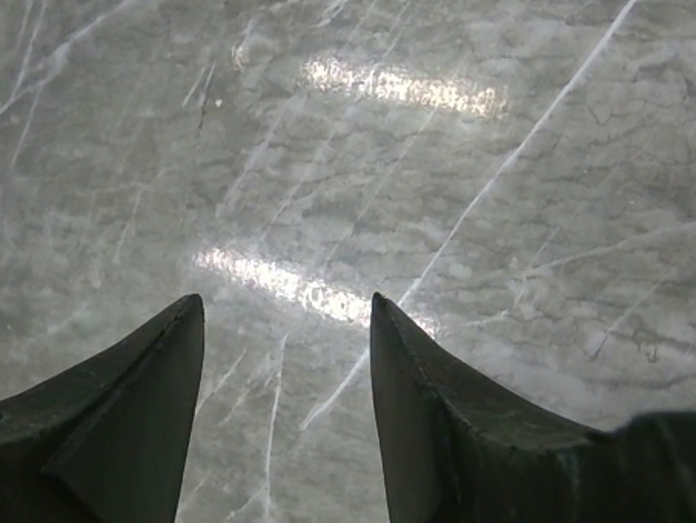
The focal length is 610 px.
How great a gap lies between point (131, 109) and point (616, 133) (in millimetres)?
250

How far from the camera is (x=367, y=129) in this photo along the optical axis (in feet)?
0.926

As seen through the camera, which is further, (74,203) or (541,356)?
(74,203)

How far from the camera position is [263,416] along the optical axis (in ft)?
1.047

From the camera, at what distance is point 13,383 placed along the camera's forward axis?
39.3 cm

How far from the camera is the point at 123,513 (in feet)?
0.283

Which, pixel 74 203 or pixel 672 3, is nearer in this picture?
pixel 672 3

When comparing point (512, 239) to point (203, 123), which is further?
point (203, 123)

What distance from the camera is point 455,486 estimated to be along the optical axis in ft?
0.217

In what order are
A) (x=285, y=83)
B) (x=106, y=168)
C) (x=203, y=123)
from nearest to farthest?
(x=285, y=83) → (x=203, y=123) → (x=106, y=168)

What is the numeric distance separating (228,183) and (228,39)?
75 millimetres

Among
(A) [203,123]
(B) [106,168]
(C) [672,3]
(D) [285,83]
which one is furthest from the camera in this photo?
(B) [106,168]

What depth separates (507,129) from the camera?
25.9 centimetres

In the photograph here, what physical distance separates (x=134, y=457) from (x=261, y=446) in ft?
0.789

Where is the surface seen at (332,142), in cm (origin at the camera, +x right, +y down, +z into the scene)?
(-0.8, -5.8, 29.0)

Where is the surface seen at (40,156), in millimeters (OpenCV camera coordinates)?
(-194, -66, 365)

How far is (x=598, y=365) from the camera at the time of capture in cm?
25.5

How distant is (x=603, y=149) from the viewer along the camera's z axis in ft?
0.808

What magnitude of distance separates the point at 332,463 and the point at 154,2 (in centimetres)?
26.4

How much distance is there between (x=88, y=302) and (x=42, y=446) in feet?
1.065

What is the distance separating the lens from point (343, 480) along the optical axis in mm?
305

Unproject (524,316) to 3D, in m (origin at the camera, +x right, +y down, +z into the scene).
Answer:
(0.075, 0.023, 0.264)
